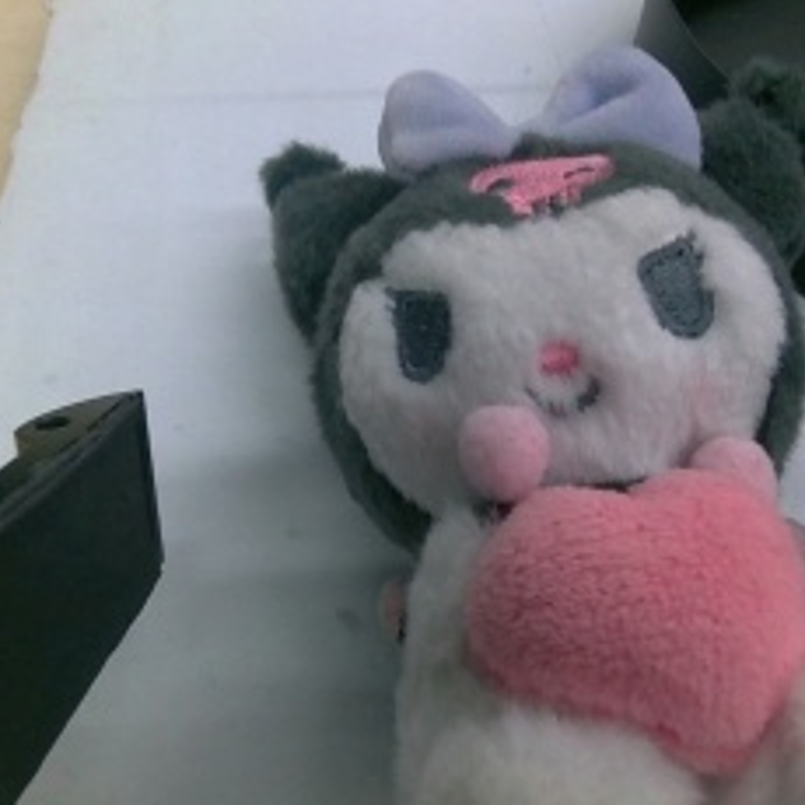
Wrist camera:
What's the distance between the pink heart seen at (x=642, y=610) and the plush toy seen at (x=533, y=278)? 4 cm.
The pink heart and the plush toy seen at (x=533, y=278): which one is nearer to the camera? The pink heart.
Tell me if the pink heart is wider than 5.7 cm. No.
